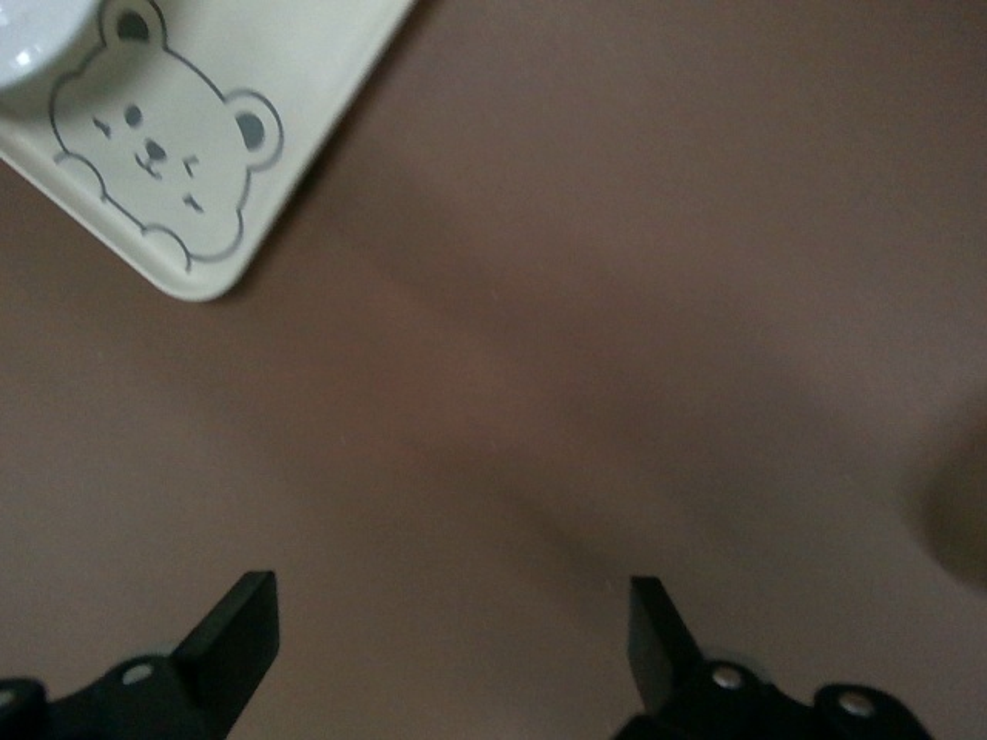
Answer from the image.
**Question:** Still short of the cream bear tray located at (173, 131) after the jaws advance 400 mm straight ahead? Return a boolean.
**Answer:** False

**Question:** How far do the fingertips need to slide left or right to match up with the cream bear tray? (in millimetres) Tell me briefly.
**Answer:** 147 mm left, more or less.

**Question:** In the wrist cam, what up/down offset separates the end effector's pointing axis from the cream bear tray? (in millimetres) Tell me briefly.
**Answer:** You need 162 mm up.

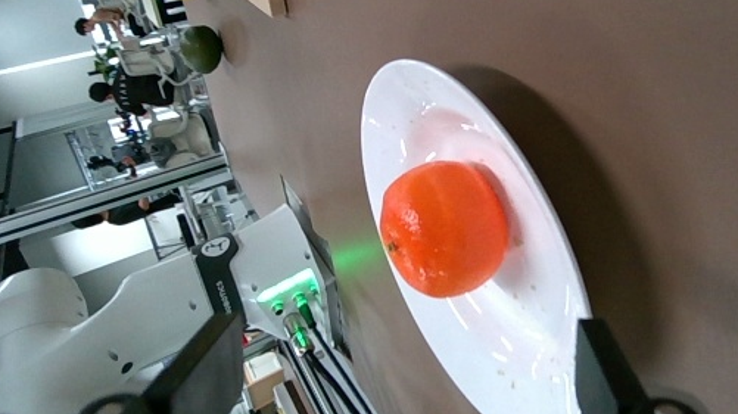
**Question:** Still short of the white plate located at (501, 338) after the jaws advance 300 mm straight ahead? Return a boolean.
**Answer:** False

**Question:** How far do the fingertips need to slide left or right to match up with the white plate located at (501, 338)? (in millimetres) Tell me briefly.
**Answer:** 42 mm right, more or less.

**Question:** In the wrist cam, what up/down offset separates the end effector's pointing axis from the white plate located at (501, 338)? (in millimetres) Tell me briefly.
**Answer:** You need 87 mm down.

